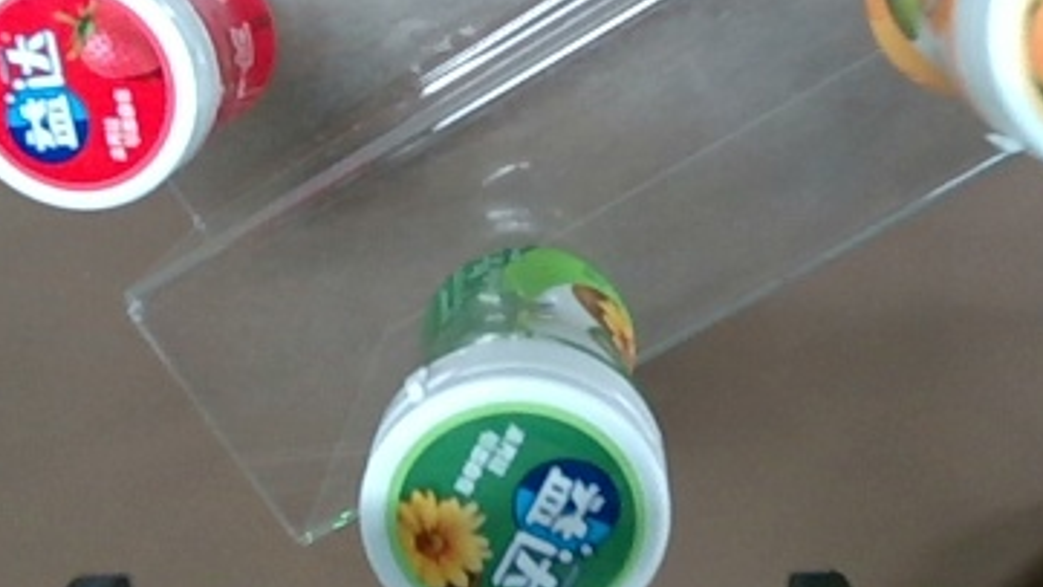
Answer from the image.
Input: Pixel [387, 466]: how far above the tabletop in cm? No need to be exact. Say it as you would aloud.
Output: twenty-three centimetres
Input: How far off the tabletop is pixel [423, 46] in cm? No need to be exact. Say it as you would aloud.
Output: zero centimetres
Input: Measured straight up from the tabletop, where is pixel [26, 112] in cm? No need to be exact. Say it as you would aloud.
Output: seventeen centimetres
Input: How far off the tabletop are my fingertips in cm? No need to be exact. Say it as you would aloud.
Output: twenty-seven centimetres
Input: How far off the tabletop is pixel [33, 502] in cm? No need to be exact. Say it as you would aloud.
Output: zero centimetres
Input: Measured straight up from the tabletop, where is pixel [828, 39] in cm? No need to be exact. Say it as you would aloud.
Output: fifteen centimetres
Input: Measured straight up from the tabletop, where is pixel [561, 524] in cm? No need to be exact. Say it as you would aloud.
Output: twenty-three centimetres
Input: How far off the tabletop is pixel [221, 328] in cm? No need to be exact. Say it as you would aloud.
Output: fifteen centimetres
